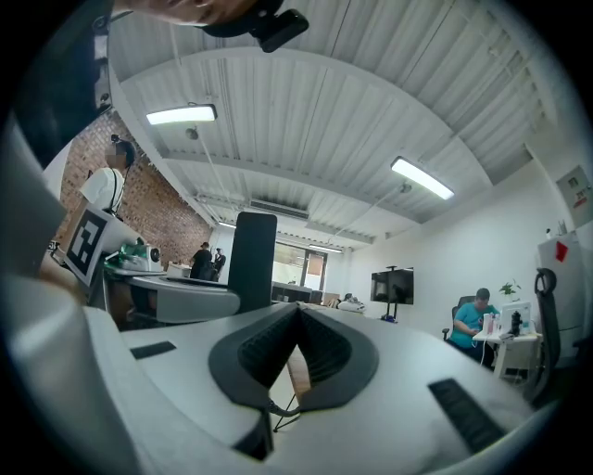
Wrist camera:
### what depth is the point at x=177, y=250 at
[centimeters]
around 337 cm

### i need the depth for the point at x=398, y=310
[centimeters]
around 262 cm

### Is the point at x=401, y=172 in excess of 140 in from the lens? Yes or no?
no

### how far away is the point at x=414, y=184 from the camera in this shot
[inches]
around 76 in

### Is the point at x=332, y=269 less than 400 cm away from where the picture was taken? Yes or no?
no

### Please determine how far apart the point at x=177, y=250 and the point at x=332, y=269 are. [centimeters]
around 518 cm

